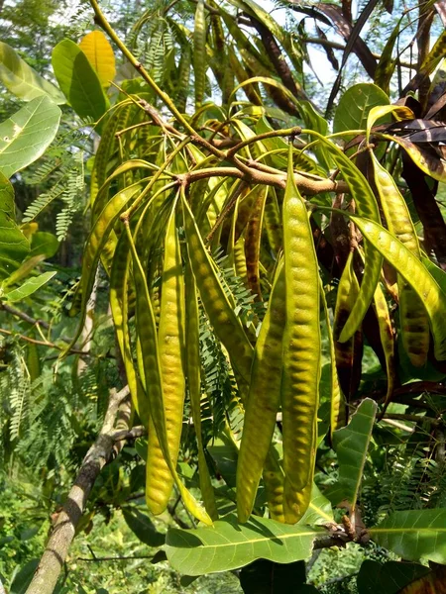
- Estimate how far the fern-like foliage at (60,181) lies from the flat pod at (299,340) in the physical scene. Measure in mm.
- Looks like 299 mm.
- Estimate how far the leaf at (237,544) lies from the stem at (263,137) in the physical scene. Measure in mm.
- Looks like 206 mm.
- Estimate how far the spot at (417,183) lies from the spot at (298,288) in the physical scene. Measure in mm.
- Looks like 187 mm.
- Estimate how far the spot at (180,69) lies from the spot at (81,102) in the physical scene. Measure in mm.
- Looks like 116 mm.
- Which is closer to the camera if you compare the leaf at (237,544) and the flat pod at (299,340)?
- The flat pod is in front.
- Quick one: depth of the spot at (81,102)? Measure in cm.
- 70.0 cm, roughly.
